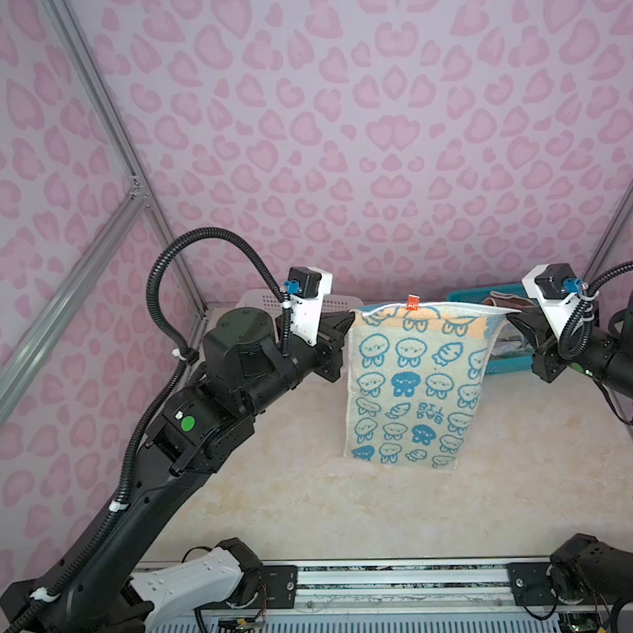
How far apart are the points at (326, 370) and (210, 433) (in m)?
0.168
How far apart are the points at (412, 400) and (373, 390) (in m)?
0.079
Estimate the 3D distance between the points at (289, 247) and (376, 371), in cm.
60.0
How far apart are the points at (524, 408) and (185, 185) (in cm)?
100.9
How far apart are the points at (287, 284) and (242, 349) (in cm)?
9.7
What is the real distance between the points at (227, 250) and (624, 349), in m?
1.006
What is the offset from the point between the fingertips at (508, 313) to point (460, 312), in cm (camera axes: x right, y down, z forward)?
-7.2, 0.0, -1.6
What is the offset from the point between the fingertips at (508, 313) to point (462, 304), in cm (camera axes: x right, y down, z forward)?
-7.1, -1.0, -2.5
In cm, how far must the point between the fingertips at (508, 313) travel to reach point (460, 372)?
12.9
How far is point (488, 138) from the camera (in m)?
0.896
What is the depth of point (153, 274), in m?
0.341
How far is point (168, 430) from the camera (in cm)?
40.3
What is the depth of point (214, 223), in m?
1.056
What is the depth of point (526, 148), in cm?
91.0
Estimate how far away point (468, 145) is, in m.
0.910
